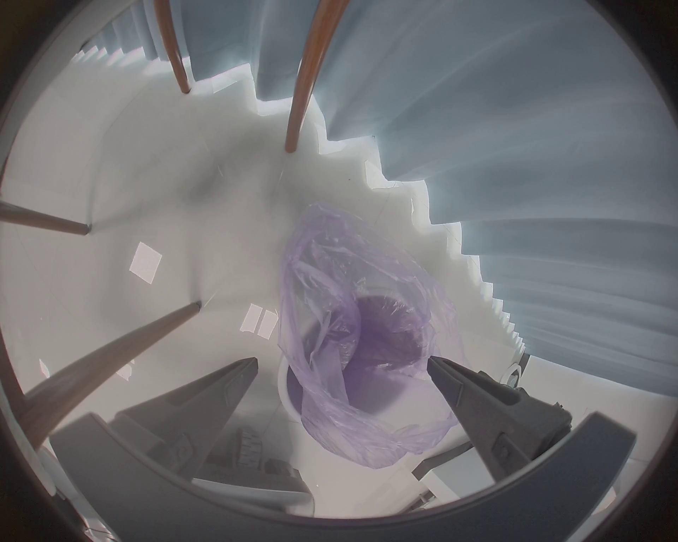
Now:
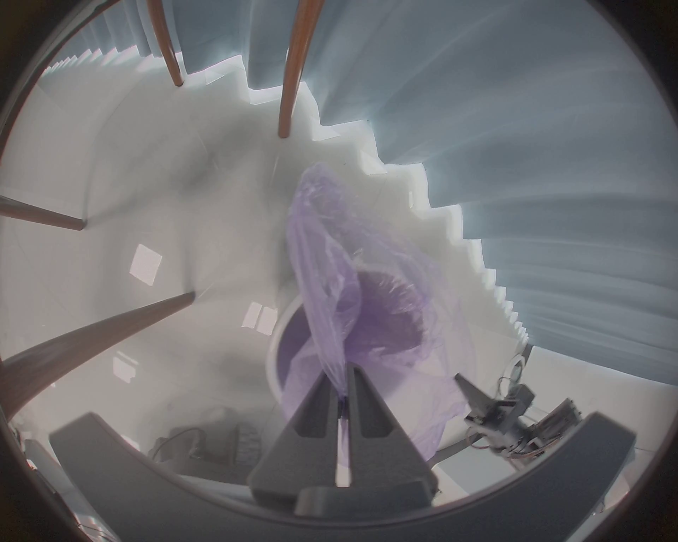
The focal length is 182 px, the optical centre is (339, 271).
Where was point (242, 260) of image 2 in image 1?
[247, 272]
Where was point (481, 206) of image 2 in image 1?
[481, 223]
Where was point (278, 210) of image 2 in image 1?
[283, 224]
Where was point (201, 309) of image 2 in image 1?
[206, 317]
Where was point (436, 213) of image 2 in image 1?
[437, 228]
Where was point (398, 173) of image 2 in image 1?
[401, 189]
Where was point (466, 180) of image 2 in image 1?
[467, 199]
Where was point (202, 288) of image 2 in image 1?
[208, 297]
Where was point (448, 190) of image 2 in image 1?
[450, 208]
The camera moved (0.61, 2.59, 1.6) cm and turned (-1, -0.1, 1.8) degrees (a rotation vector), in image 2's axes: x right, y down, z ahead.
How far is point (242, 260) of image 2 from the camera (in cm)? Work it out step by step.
Match in image 1: (247, 272)
Lens distortion: too large to triangulate
Estimated depth ≈ 36.9 cm
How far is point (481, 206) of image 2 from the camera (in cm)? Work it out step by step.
Match in image 1: (481, 223)
Lens distortion: too large to triangulate
Estimated depth ≈ 48.3 cm
